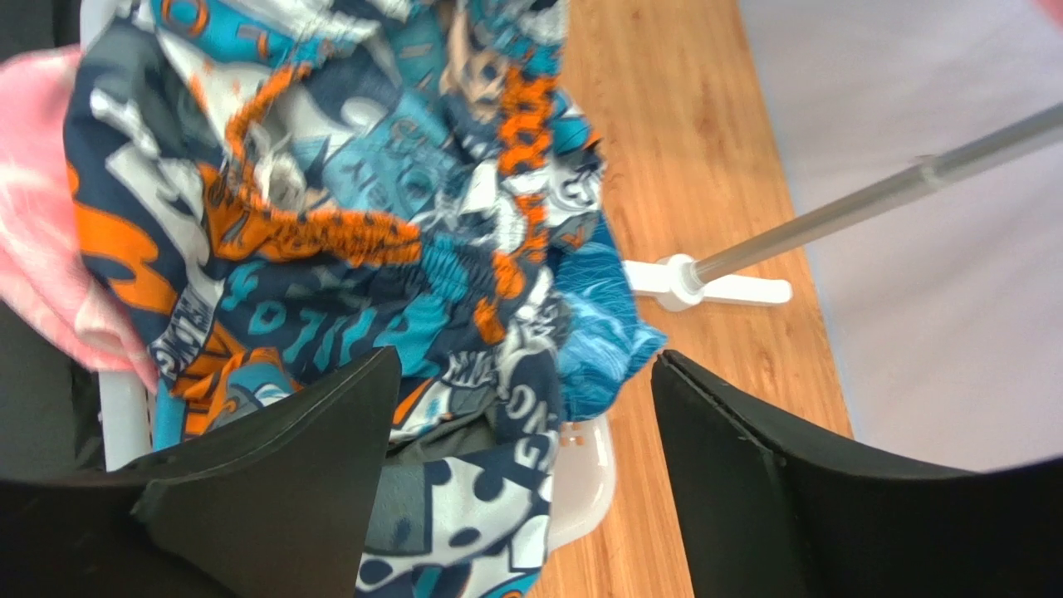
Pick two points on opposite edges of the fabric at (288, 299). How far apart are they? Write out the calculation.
Physical size ≈ 25.2 cm
Opposite edges: (119, 299), (596, 299)
Size in pixels = 596 - 119 = 477 px
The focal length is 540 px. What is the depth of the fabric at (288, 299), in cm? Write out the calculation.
Depth = focal length · physical size / size in pixels = 540 · 25.2 / 477 = 28.5 cm
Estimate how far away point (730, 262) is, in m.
0.508
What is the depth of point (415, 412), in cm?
21.8
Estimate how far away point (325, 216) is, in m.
0.234
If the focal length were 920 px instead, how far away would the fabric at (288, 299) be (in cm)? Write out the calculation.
Depth = focal length · physical size / size in pixels = 920 · 25.2 / 477 = 48.6 cm
